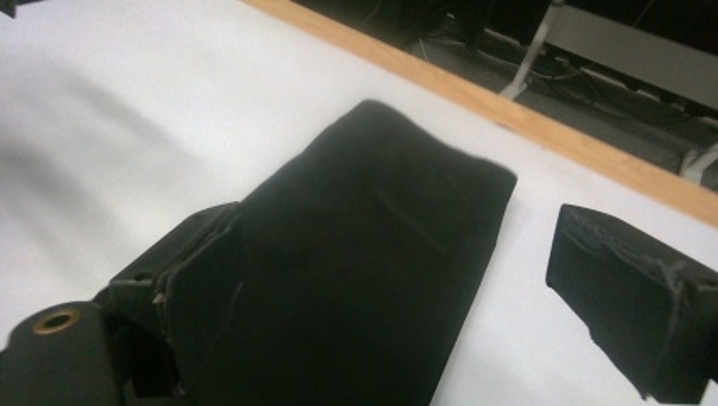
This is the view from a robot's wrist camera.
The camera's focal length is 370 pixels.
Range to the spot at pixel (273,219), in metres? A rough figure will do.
Its depth is about 0.27 m.
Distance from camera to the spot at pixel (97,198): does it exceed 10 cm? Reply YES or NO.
YES
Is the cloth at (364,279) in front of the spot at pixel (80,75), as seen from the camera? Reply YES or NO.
YES
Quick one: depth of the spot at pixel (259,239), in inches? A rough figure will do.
The spot at pixel (259,239) sits about 10 in away.
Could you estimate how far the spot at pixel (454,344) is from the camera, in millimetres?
It's 228 mm away.
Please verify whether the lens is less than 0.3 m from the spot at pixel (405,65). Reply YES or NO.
NO
